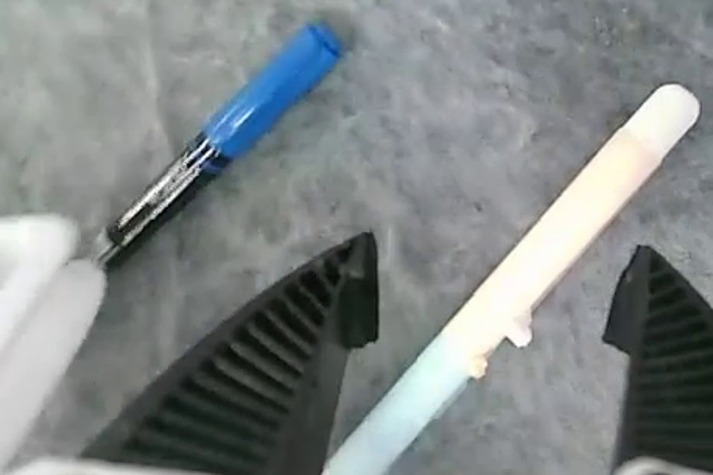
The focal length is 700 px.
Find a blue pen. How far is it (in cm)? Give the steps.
Position in the image: (312, 52)
Endpoints: (201, 133), (230, 161)
Apparent size = sqrt((230 - 201)^2 + (161 - 133)^2) = 40 px
True size ≈ 1.1 cm
Depth = focal length * true size / apparent size = 700 * 1.1 / 40 = 19.3 cm
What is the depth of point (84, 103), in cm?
20.6
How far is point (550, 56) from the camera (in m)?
0.173
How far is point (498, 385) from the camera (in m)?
0.178
